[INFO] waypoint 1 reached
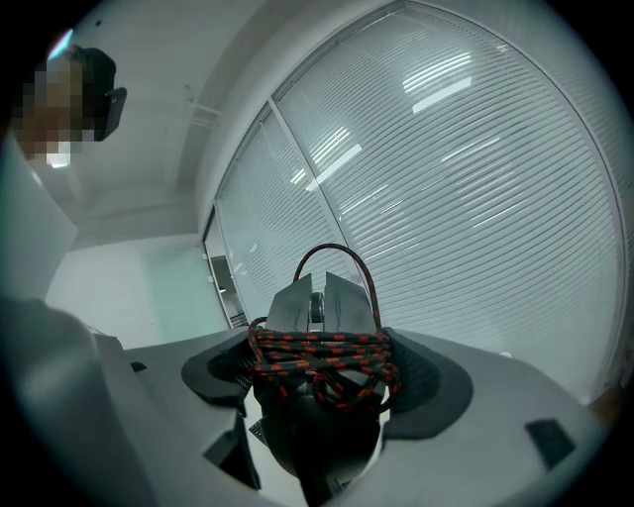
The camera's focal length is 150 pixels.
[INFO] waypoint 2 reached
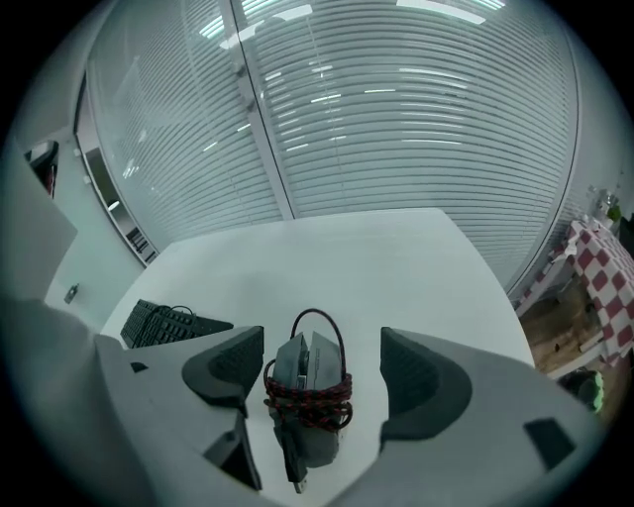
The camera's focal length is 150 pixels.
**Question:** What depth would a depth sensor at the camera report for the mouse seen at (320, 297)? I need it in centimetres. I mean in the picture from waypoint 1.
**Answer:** 11.3 centimeters

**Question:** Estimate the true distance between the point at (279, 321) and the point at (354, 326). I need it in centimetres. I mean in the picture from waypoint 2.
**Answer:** 10.3 centimeters

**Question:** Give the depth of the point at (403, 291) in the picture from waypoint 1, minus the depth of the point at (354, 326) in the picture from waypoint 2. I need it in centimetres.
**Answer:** 32.3 centimeters

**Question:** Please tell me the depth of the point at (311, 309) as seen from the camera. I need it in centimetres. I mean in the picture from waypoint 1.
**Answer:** 10.6 centimeters

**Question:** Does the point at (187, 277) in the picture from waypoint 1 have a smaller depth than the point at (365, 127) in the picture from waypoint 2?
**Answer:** no

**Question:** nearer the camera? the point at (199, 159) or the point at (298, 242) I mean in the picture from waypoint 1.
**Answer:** the point at (298, 242)

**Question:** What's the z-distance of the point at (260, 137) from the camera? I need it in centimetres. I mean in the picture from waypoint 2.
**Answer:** 33.1 centimeters

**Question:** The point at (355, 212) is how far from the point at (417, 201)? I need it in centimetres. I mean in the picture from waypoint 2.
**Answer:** 17.2 centimeters

